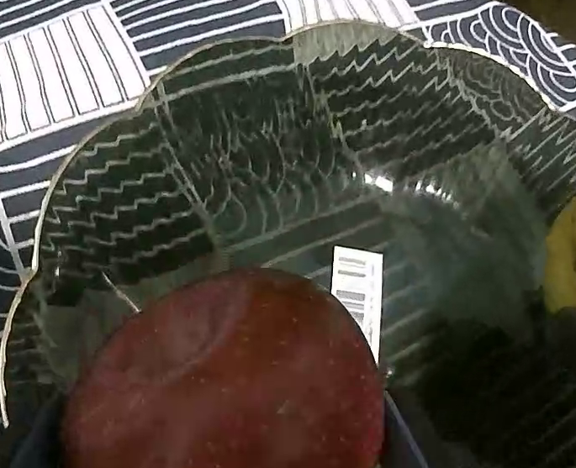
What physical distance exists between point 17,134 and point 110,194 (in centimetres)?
5.1

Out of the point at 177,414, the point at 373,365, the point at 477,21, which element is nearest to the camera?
the point at 177,414

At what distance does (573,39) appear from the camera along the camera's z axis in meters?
0.475

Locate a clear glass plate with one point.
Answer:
(305,126)

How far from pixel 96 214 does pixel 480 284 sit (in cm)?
15.7

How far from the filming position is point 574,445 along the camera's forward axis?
0.181 m

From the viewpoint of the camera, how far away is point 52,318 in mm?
162

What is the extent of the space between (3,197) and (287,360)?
14.1cm

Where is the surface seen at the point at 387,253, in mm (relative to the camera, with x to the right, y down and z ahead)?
(40, 8, 206)

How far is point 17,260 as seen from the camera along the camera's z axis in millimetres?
168

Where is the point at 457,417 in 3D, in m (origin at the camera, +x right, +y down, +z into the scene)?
(0.067, 0.069, 0.183)

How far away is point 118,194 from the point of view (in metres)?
0.186

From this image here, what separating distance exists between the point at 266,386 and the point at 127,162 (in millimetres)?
132

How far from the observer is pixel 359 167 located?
219 millimetres

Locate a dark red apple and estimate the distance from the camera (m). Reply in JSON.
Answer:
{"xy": [221, 428], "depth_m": 0.080}

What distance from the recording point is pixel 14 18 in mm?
213

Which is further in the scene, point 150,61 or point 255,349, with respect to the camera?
point 150,61

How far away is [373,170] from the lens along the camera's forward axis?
0.722 feet

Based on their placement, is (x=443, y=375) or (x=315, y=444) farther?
(x=443, y=375)
